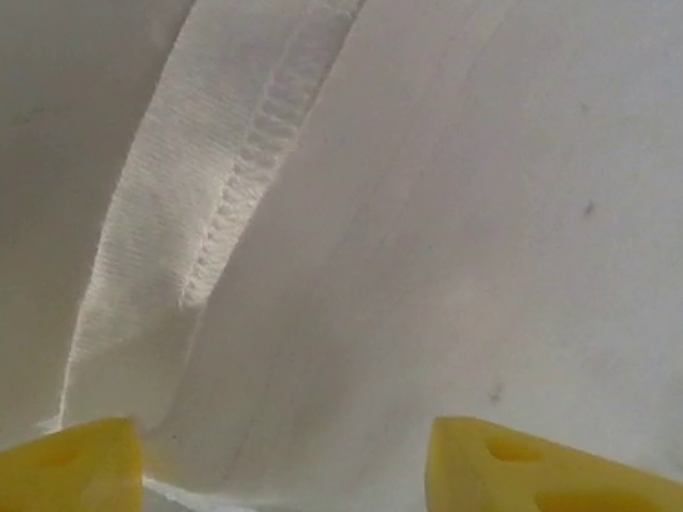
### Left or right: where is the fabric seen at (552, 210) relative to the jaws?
Right.

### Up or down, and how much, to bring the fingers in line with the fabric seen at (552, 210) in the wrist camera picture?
1.7 centimeters up.

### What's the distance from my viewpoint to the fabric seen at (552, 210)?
About 11.9 centimeters.

